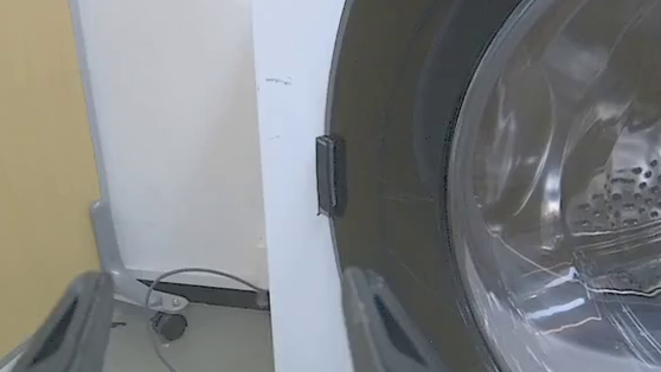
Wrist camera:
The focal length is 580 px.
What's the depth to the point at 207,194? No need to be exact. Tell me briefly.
Roughly 1.12 m from the viewpoint.

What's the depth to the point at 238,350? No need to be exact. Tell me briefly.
Roughly 1.04 m from the viewpoint.

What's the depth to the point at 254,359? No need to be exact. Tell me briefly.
Roughly 1.01 m from the viewpoint.

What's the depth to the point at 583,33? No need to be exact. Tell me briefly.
Roughly 0.43 m from the viewpoint.

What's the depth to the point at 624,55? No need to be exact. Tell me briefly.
Roughly 0.44 m from the viewpoint.

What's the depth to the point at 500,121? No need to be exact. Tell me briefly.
Roughly 0.46 m from the viewpoint.

